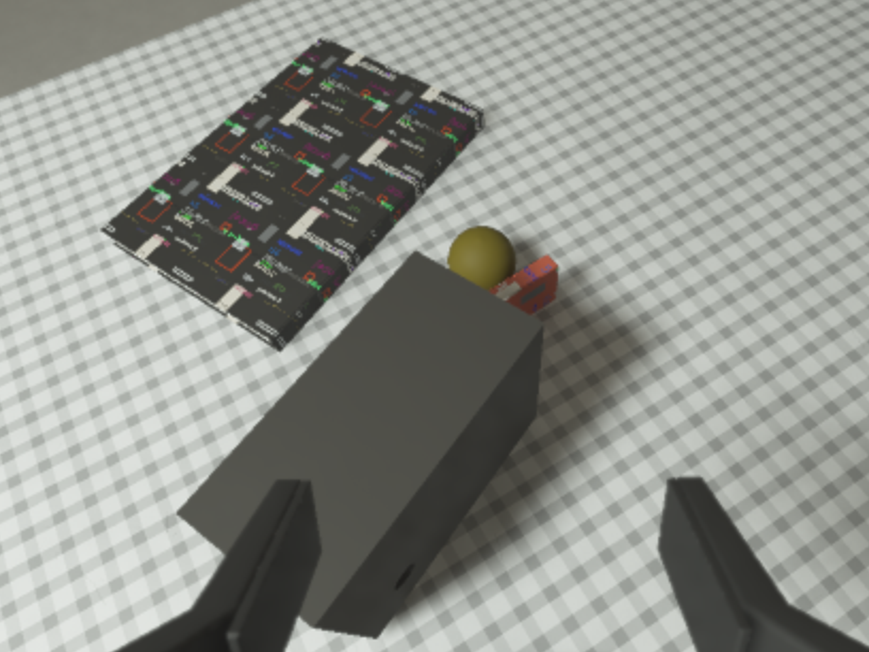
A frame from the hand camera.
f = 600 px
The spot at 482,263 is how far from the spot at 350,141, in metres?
0.148
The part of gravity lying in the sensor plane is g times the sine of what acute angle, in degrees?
31
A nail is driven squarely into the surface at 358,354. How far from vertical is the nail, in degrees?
0
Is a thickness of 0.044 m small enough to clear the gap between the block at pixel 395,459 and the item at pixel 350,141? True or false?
true
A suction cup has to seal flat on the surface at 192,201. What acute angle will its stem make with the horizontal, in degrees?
90
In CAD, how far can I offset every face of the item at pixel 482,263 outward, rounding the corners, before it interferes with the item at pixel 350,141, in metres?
0.053
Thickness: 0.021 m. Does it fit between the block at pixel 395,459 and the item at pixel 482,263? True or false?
true
